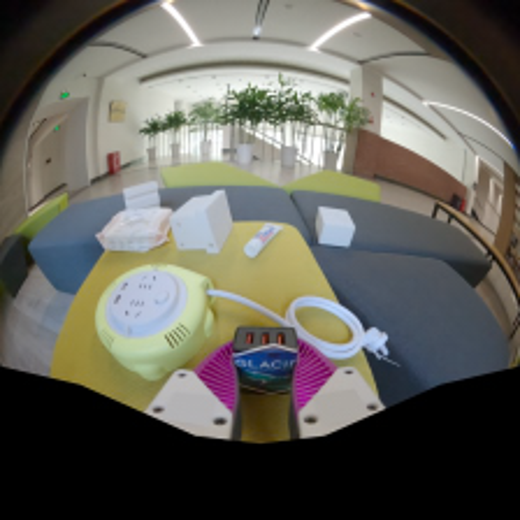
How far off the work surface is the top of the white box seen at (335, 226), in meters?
0.017 m

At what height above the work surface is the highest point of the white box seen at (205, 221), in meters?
0.078 m

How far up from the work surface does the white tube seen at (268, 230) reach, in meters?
0.024 m

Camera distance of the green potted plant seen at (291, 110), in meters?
3.000 m

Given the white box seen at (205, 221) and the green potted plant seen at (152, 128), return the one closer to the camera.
the white box

